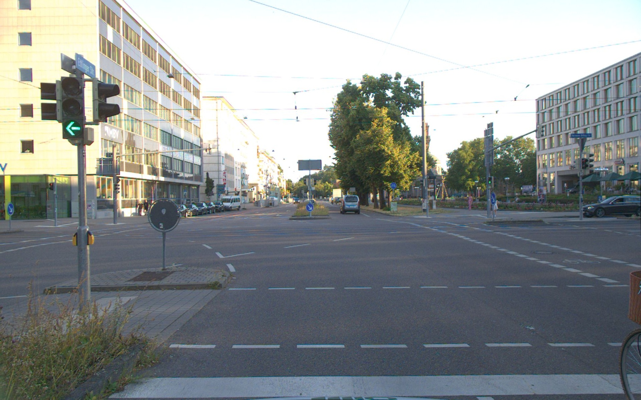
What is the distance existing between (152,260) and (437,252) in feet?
26.3

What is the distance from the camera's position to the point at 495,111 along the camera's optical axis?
26.3 meters

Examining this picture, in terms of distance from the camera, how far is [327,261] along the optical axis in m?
13.7

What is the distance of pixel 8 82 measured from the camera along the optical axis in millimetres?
52130

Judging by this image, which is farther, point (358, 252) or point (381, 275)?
point (358, 252)

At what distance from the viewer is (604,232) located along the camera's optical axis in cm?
2066

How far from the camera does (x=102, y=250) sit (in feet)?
58.7

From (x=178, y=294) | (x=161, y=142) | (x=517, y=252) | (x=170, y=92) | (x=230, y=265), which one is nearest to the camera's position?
(x=178, y=294)

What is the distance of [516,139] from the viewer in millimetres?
38314

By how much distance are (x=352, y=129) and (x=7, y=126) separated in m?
39.2

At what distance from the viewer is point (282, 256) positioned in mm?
14797

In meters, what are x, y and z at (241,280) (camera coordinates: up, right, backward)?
(-1.58, -1.67, -10.67)

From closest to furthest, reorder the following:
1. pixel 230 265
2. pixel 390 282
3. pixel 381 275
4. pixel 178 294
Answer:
pixel 178 294
pixel 390 282
pixel 381 275
pixel 230 265

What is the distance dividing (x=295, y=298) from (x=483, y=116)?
22.8 m

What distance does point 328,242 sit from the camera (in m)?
18.9

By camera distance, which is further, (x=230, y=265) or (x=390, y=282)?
(x=230, y=265)

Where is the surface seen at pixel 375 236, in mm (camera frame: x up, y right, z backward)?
(-1465, 1900, -20631)

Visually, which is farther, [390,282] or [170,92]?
[170,92]

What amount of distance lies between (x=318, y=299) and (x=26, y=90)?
176 ft

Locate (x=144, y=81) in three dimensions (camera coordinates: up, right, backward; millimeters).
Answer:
(13794, -22655, -67415)

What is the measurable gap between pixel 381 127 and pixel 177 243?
42.6 m

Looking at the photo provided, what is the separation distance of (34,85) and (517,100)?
47.0 metres

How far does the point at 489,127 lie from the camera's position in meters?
43.4
